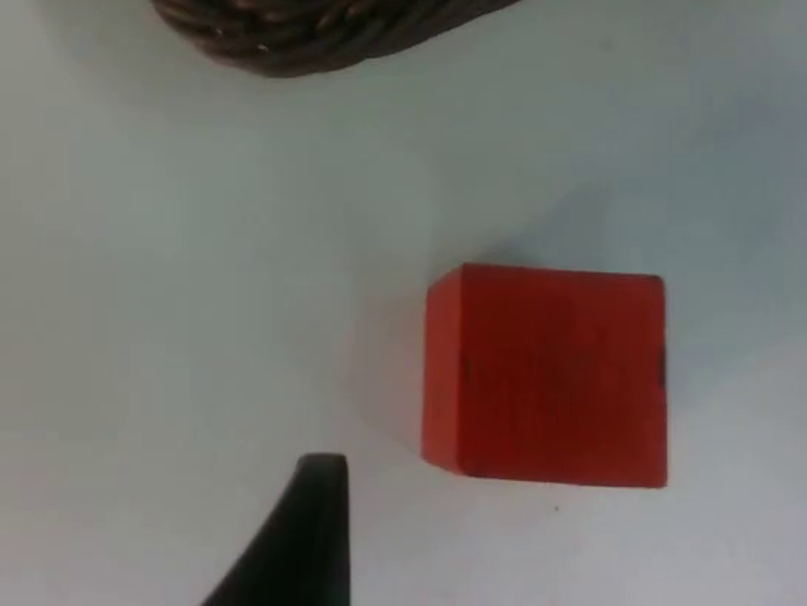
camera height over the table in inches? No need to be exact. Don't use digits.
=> ten inches
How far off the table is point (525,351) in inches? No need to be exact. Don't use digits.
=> two inches
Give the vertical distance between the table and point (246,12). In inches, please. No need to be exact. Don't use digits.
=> three inches
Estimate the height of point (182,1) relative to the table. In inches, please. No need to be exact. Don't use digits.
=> three inches
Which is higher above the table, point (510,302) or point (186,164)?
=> point (510,302)
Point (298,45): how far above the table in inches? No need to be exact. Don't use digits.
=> three inches
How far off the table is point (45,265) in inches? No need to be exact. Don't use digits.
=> zero inches
